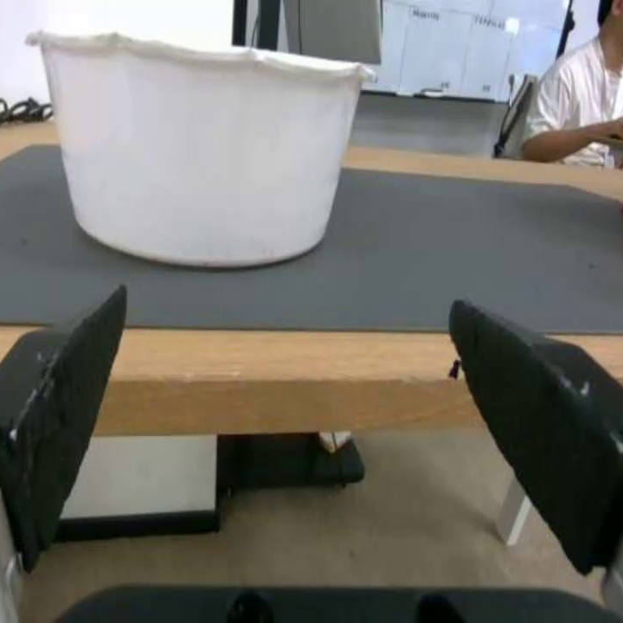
the white bowl max extent ... 187 millimetres
the white bowl depth estimate ... 238 millimetres
